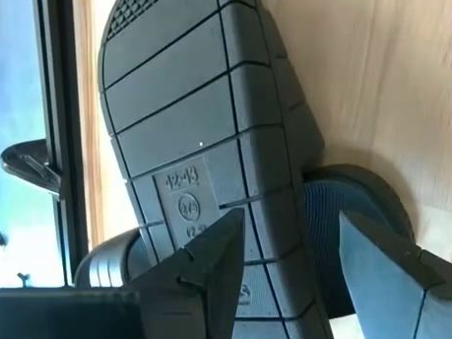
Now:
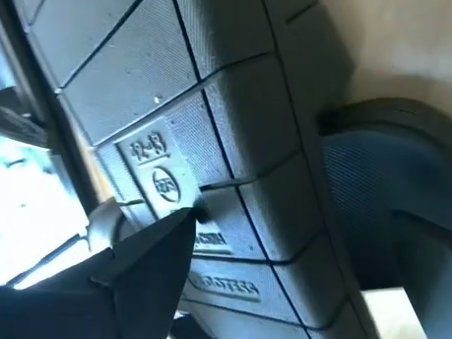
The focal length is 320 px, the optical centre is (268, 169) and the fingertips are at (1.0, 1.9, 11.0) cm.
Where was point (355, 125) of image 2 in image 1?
[322, 178]
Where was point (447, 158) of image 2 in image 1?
[379, 201]
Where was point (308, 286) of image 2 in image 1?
[289, 283]
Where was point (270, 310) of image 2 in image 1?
[256, 310]
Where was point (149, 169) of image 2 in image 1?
[177, 194]
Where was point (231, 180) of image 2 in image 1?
[246, 198]
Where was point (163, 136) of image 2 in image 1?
[198, 169]
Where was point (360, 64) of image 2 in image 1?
[327, 142]
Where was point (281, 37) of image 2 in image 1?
[285, 117]
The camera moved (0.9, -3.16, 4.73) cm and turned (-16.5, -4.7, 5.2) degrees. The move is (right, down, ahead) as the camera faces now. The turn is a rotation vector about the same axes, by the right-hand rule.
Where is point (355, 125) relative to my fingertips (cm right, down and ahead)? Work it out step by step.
Same point in image 1: (322, 178)
Lens distortion: small
Corrected for the turn = (322, 178) rotated by (16.5, 4.7, -5.2) degrees = (348, 77)
Disparity in y = 77 - 125 = -48 px
Pixels from centre = 77 - 169 = -92 px
Depth = (focal length * move down - pixels from centre * move ahead) / disparity = (320 * (-3.16) - (-92) * 4.73) / (-48) = (-1011.2 - (-435.16)) / (-48) = -576.04 / (-48) = 12.0 cm
Right of the camera = (x - centre x) * depth / focal length = (355 - 268) * 12.0 / 320 = 3.3 cm
Down from the camera = (y - centre y) * depth / focal length = (125 - 169) * 12.0 / 320 = -1.6 cm
Offset = (right, down, depth) - fingertips = (3.3, -1.6, 12.0) - (1.0, 1.9, 11.0) = (2.3, -3.5, 1.0) cm
Is that point where the fingertips would close? no
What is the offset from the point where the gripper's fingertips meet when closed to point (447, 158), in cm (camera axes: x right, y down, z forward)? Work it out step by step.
Same point in image 1: (379, 201)
Lens distortion: small
Corrected for the turn = (379, 201) rotated by (16.5, 4.7, -5.2) degrees = (410, 96)
Disparity in y = 96 - 158 = -62 px
Pixels from centre = 96 - 169 = -73 px
Depth = (focal length * move down - pixels from centre * move ahead) / disparity = (320 * (-3.16) - (-73) * 4.73) / (-62) = (-1011.2 - (-345.29)) / (-62) = -665.91 / (-62) = 10.7 cm
Right of the camera = (x - centre x) * depth / focal length = (447 - 268) * 10.7 / 320 = 6.0 cm
Down from the camera = (y - centre y) * depth / focal length = (158 - 169) * 10.7 / 320 = -0.4 cm
Offset = (right, down, depth) - fingertips = (6.0, -0.4, 10.7) - (1.0, 1.9, 11.0) = (5.0, -2.3, -0.3) cm
Is that point where the fingertips would close? no
